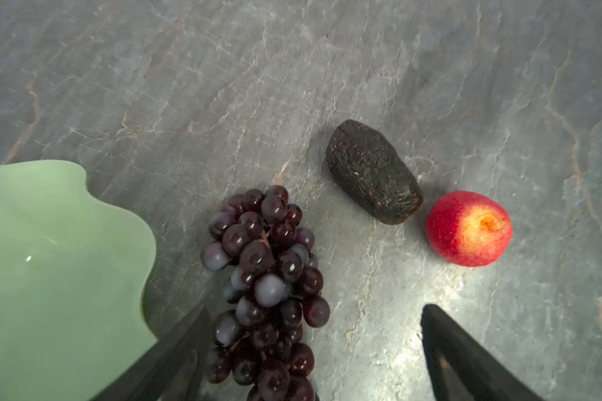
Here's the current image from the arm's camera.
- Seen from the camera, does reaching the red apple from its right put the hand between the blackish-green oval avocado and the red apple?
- no
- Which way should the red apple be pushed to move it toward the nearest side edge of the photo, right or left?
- right
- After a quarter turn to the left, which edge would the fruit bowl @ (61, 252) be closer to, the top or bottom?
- bottom
